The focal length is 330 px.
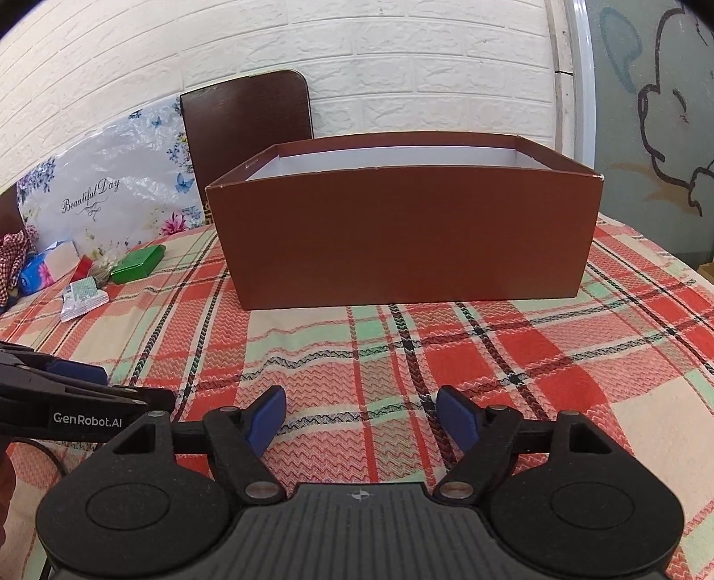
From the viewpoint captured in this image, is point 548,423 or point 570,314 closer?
point 548,423

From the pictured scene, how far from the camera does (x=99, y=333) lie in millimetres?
254

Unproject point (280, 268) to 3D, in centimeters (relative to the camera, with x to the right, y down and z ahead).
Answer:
(-5.9, -3.2, 23.2)

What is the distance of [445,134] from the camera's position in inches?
12.70

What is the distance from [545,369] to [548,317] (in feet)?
0.208

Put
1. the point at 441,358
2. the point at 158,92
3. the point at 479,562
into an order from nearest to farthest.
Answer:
1. the point at 479,562
2. the point at 441,358
3. the point at 158,92

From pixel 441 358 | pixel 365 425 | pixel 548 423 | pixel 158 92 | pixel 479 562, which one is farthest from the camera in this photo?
pixel 158 92

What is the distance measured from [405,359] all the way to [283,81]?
1.546ft

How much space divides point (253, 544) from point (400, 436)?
0.106 meters

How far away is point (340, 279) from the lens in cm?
23.6

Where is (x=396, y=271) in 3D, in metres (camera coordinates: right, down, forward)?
(0.023, -0.029, 0.230)

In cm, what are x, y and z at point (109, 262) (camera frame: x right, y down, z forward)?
(-34.2, -6.9, 34.8)

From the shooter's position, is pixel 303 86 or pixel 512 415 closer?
pixel 512 415

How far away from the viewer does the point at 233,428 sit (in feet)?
0.266

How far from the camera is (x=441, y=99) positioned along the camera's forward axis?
1.547 feet

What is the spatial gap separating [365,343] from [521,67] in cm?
60.5

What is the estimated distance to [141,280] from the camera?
349 mm

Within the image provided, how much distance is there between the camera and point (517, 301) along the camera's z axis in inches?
9.23

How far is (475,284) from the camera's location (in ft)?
0.763

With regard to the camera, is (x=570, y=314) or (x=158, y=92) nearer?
(x=570, y=314)

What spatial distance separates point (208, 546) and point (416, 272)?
0.691ft

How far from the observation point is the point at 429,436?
137mm

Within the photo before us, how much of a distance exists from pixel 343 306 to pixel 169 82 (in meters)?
0.516
